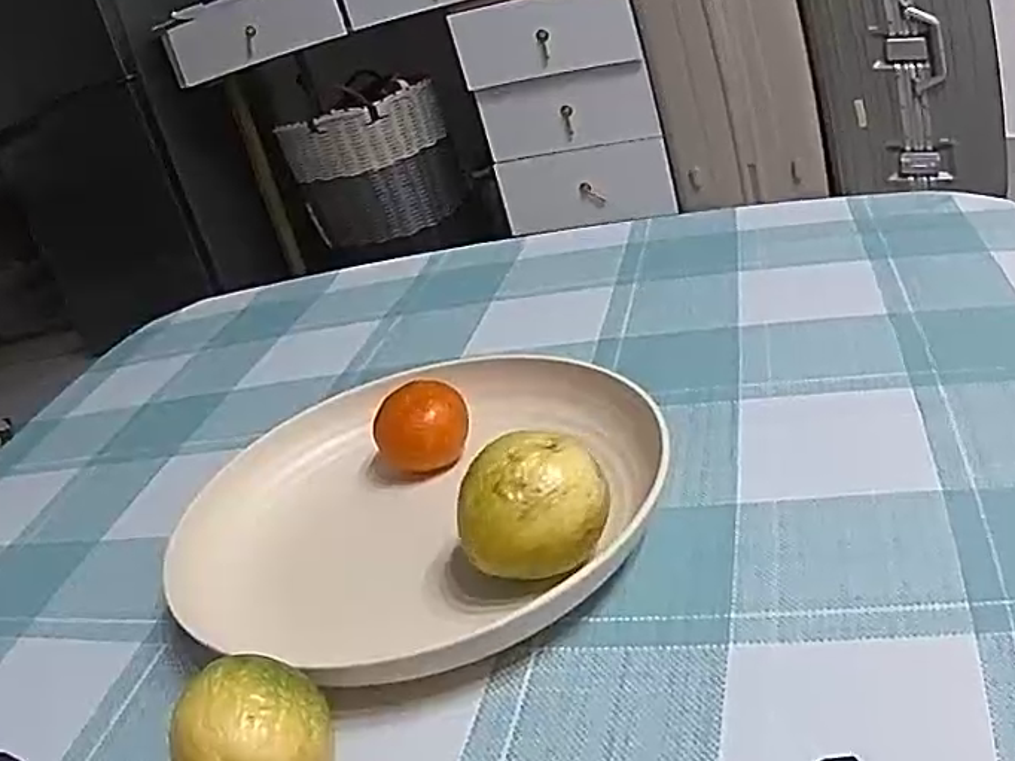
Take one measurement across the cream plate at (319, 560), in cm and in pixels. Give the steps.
Actual span ≈ 20.5 cm
Edge pixels: (164, 587), (665, 462)
Apparent span = √((665 - 164)² + (587 - 462)²) = 516 px
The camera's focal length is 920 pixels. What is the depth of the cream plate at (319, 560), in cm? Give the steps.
Distance = focal length × actual span / apparent span = 920 × 20.5 / 516 = 36.6 cm
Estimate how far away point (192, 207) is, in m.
2.099
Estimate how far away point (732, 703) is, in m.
0.269
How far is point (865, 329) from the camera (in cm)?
42.7
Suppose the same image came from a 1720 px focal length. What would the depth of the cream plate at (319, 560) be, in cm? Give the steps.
Distance = focal length × actual span / apparent span = 1720 × 20.5 / 516 = 68.3 cm
